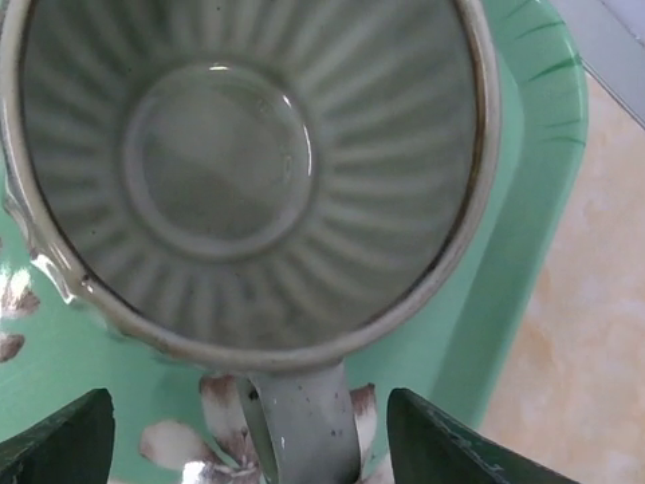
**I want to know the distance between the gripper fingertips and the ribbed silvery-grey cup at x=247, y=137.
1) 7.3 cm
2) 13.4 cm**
1)

